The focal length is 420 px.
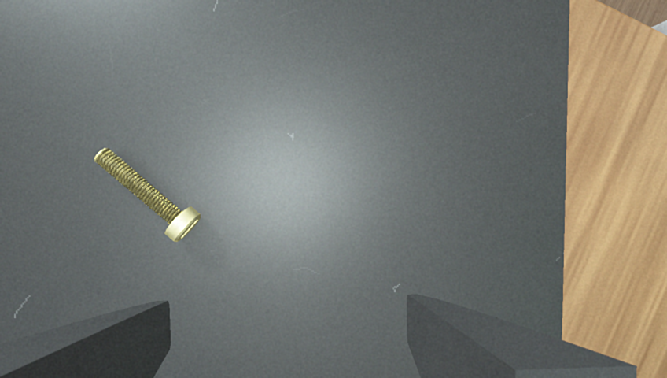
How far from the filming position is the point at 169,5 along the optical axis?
0.595 feet

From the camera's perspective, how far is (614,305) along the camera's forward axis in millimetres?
196

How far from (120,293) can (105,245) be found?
0.02 meters

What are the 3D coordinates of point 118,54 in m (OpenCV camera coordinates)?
(-0.093, -0.058, 0.181)

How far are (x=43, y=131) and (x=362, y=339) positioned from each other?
0.542ft

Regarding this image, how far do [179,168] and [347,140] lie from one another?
0.07 meters

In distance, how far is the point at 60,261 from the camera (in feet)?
0.59

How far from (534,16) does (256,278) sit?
0.17m

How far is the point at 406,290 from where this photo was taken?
0.19m

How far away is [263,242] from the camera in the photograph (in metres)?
0.18

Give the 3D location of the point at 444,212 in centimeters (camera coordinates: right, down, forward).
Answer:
(5.0, 1.1, 19.0)

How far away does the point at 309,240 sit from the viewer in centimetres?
18.7

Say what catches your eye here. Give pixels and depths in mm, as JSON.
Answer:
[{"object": "bolt", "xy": [149, 195], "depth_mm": 172}]

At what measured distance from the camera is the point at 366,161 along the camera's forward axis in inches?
7.38

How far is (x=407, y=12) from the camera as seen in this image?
7.39 inches
